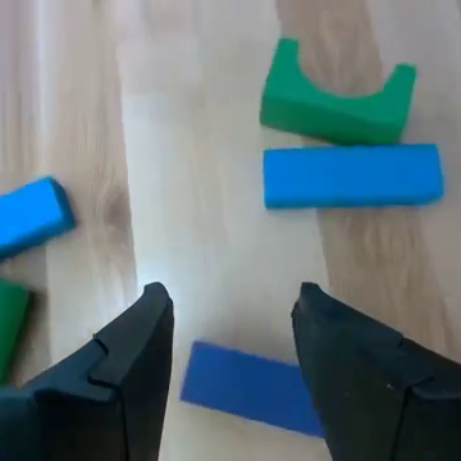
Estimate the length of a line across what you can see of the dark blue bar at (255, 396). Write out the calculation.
Actual span ≈ 2.5 cm
Endpoints: (249, 419), (266, 359)
Span in pixels = √((266 - 249)² + (419 - 359)²) = 62 px
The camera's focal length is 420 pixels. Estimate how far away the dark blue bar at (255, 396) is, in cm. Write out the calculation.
Distance from the camera = focal length × actual span / span in pixels = 420 × 2.5 / 62 = 16.9 cm
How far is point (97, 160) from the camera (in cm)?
20.9
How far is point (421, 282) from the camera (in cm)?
18.3
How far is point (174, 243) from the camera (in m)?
0.197
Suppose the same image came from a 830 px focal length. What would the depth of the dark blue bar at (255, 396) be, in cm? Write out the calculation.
Distance from the camera = focal length × actual span / span in pixels = 830 × 2.5 / 62 = 33.5 cm
